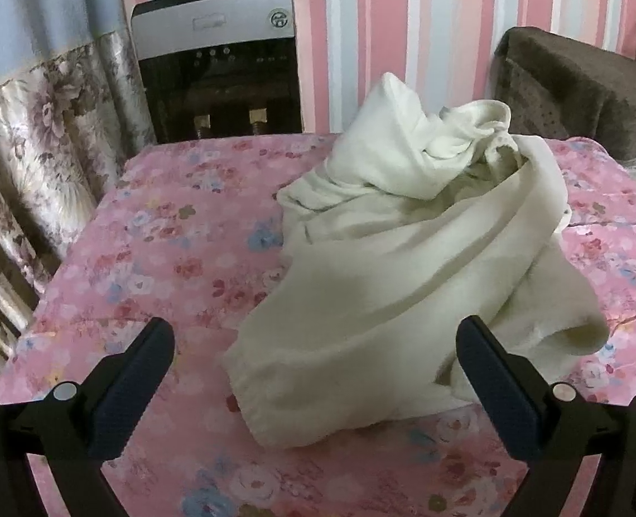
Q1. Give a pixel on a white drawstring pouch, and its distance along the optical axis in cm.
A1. Can't see any white drawstring pouch

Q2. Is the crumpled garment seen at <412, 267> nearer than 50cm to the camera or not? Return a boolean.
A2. True

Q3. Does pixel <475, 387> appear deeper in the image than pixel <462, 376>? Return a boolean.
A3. False

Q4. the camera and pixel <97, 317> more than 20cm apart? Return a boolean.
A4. True

